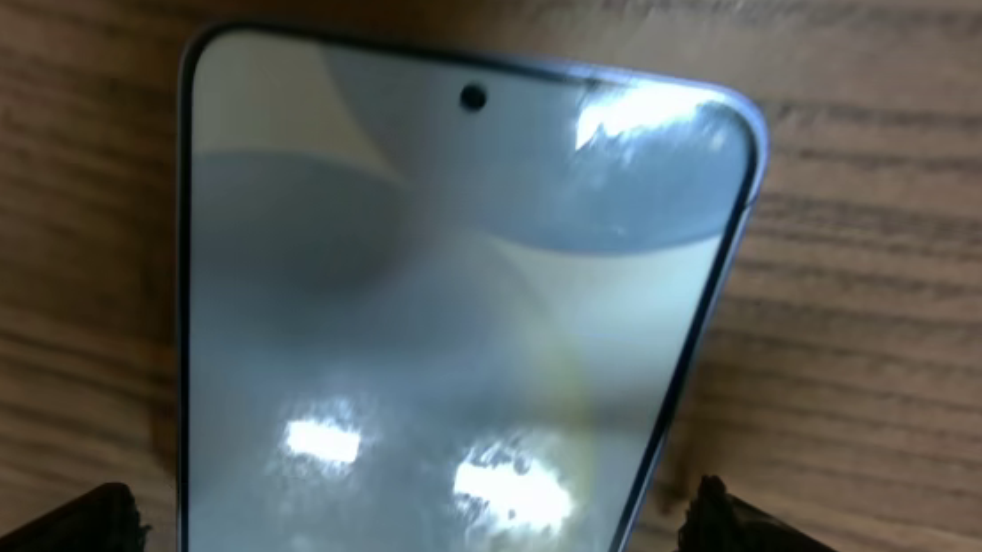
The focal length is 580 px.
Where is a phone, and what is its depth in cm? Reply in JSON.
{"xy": [464, 215], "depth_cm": 7.8}
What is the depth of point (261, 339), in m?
0.086
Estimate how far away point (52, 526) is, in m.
0.076
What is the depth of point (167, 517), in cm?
11.1
